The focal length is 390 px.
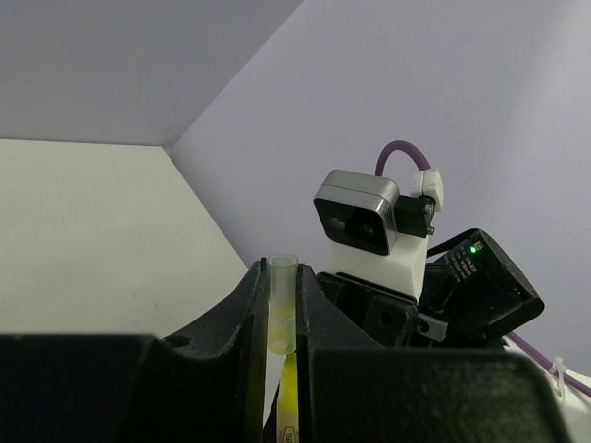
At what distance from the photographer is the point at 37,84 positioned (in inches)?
20.83

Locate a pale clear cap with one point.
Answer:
(283, 306)

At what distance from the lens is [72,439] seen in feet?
0.097

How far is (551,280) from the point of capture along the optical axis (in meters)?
0.655

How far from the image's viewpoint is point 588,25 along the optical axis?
23.08 inches

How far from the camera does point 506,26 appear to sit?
0.625 metres

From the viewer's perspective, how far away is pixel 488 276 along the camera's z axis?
242 millimetres

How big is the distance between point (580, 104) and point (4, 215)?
2.814 feet

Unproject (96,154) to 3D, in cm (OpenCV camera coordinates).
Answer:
(-35.8, -12.1, 69.2)

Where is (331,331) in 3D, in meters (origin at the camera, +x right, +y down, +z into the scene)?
(0.008, 0.024, 0.082)

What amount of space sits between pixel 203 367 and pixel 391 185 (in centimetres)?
16.6

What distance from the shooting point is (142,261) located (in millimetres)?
619

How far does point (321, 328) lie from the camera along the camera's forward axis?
3.31 inches

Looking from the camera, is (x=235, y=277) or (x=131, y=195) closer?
(x=131, y=195)

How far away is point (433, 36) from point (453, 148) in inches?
7.78

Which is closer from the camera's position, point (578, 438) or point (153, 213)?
point (578, 438)

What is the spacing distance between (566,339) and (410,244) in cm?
63.9
